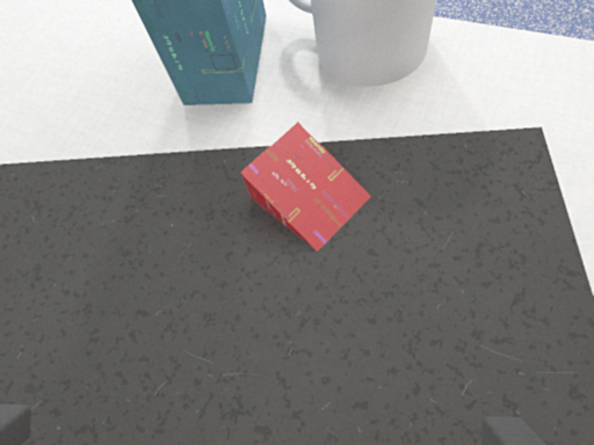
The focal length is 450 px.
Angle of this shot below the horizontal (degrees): 61
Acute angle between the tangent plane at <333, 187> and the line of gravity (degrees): 63
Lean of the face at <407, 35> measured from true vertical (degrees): 1
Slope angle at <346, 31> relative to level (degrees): 89
